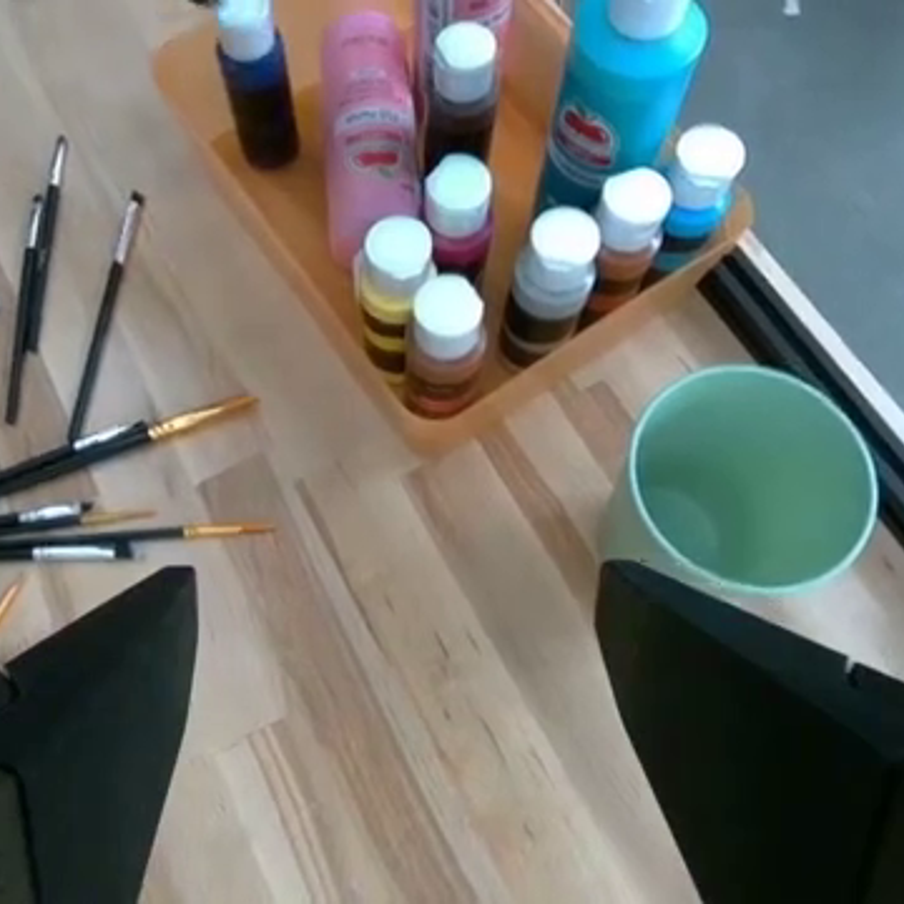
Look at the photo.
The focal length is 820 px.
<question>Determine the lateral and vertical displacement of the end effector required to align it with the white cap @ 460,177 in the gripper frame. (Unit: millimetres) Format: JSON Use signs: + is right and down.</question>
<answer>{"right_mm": 40, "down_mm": -44}</answer>
